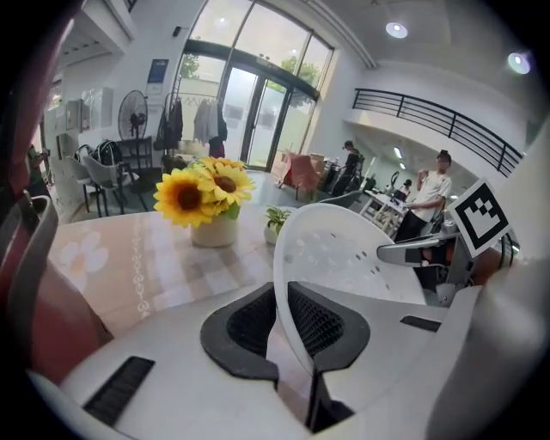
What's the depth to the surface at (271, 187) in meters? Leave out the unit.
2.73

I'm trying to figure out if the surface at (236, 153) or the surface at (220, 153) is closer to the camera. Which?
surface at (220, 153)

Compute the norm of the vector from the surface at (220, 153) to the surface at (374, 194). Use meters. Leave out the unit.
2.79

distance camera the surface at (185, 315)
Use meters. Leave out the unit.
0.13

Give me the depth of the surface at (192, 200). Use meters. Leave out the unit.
0.18

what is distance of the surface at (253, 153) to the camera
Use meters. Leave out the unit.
3.14

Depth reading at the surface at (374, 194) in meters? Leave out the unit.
1.55

